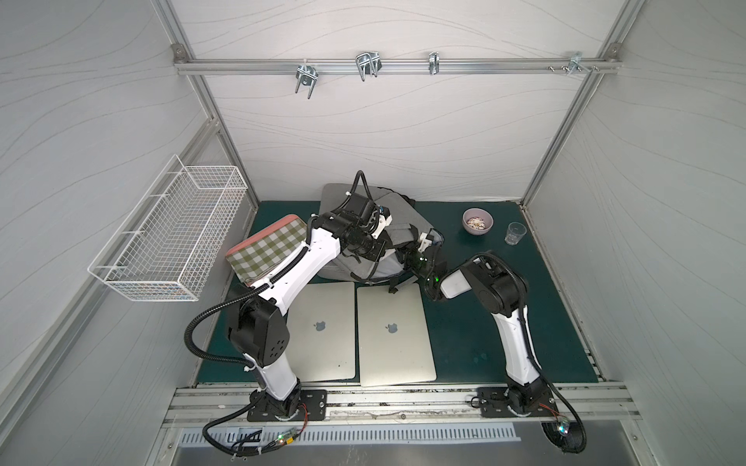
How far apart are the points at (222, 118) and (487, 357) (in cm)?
113.9
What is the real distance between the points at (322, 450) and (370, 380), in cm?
19.1
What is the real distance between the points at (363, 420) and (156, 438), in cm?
51.6
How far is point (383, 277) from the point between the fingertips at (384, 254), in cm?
11.8
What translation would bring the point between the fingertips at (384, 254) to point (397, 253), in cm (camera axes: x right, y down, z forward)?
4.6, 0.8, 12.3
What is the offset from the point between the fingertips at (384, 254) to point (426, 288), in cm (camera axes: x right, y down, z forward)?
12.8, 10.3, 2.4
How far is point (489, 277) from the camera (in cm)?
61.9
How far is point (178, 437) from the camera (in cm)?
71.1
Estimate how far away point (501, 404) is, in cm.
75.3
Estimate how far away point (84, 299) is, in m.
0.521
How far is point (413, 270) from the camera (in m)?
0.914
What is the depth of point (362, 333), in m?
0.868
